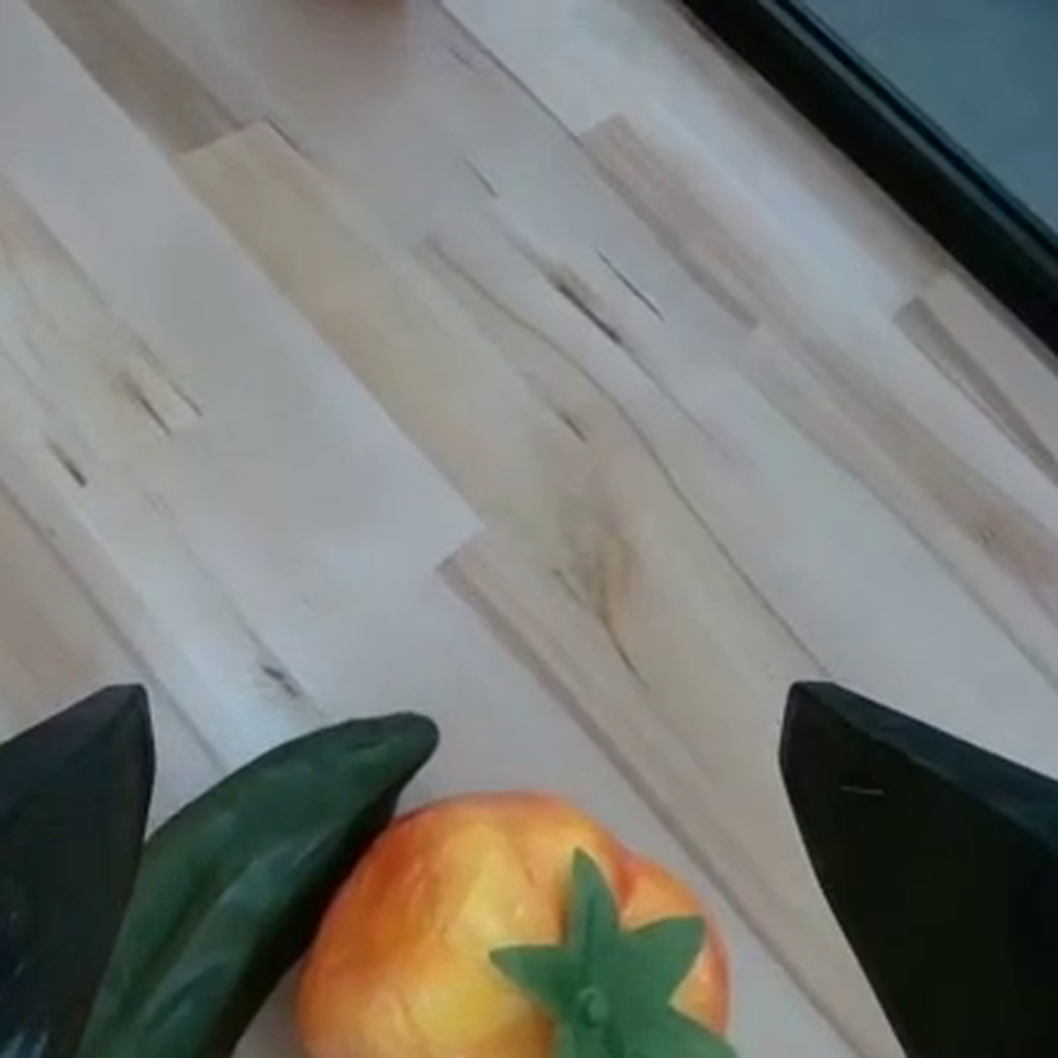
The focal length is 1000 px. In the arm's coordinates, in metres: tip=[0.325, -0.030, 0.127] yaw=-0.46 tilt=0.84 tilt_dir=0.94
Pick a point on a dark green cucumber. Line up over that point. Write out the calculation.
Dark green cucumber: pixel (245, 865)
Spot straight below the gripper: (338, 880)
Offset right in the picture ≈ -0.017 m
Offset up in the picture ≈ 0.004 m
Picture right, in the arm's axes = (cos(yaw), sin(yaw)) = (cos(-0.46), sin(-0.46)) = (0.896, -0.444)
Picture up, in the arm's axes = (-sin(yaw), cos(yaw)) = (0.444, 0.896)
Move = offset right · picture right + offset up · picture up = -0.017 · (0.896, -0.444) + 0.004 · (0.444, 0.896) = (-0.013, 0.011) m
New position = tip + move = (0.325, -0.030) + (-0.013, 0.011) = (0.312, -0.019) m
Length of the move = √((-0.013)² + 0.011²) = 0.017 m
Already lined up (within 0.02 m)? 0.017 < 0.02, so yes
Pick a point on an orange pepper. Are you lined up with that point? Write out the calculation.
Orange pepper: pixel (430, 1034)
Spot straight below the gripper: (338, 880)
Offset right in the picture ≈ 0.013 m
Offset up in the picture ≈ -0.028 m
Picture right, in the arm's axes = (cos(yaw), sin(yaw)) = (cos(-0.46), sin(-0.46)) = (0.896, -0.444)
Picture up, in the arm's axes = (-sin(yaw), cos(yaw)) = (0.444, 0.896)
Move = offset right · picture right + offset up · picture up = 0.013 · (0.896, -0.444) + (-0.028) · (0.444, 0.896) = (-0.001, -0.031) m
New position = tip + move = (0.325, -0.030) + (-0.001, -0.031) = (0.324, -0.061) m
Length of the move = √((-0.001)² + (-0.031)²) = 0.031 m
Lined up (within 0.02 m)? 0.031 ≥ 0.02, so no
